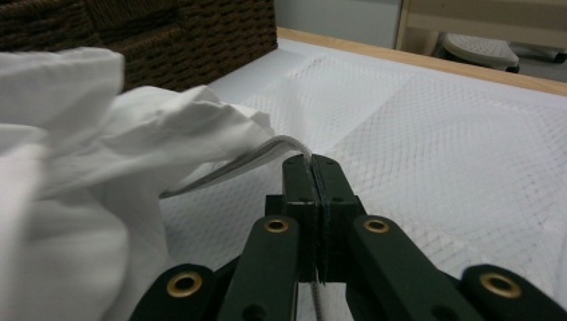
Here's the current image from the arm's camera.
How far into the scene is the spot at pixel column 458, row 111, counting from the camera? Around 263 mm.
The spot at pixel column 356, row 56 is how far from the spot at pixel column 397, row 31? About 1120 mm.
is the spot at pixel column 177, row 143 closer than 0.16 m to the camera Yes
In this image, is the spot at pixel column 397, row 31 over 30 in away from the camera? Yes
